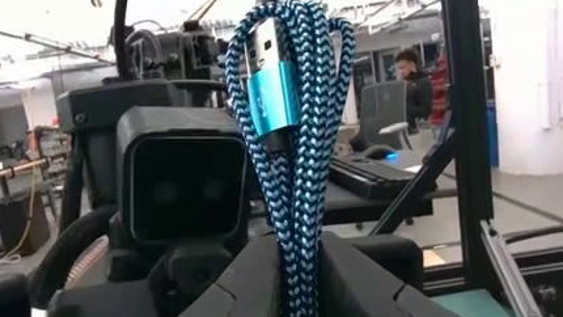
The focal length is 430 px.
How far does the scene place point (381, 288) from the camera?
7.3cm

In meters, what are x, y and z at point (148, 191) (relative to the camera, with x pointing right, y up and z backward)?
(-0.050, -0.012, -0.155)

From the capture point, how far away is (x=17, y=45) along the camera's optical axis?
459.6 cm

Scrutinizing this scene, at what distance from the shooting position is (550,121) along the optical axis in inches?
156.29

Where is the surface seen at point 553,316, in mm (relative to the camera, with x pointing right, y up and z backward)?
(378, -221, -599)

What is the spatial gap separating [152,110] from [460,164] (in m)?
0.50

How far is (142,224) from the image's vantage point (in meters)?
0.16

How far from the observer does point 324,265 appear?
0.298 feet

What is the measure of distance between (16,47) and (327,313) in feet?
18.21

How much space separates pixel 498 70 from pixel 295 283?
4.66 m

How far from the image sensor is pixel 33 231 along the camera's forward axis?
3.84 m

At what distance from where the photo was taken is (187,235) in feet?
0.55

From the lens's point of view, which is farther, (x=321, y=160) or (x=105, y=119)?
(x=105, y=119)

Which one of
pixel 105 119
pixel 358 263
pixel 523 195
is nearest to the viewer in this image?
pixel 358 263

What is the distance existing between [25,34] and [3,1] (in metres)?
0.36

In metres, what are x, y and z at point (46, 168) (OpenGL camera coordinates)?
(-2.555, -0.106, -4.451)

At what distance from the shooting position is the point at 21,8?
424.2 cm

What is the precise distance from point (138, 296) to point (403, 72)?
4962 mm

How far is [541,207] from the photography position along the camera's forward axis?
3.32 metres

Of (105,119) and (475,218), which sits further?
(475,218)

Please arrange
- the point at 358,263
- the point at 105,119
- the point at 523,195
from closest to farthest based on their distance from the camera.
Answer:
the point at 358,263, the point at 105,119, the point at 523,195

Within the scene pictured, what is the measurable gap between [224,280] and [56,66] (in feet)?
18.11

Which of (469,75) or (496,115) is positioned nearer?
(469,75)
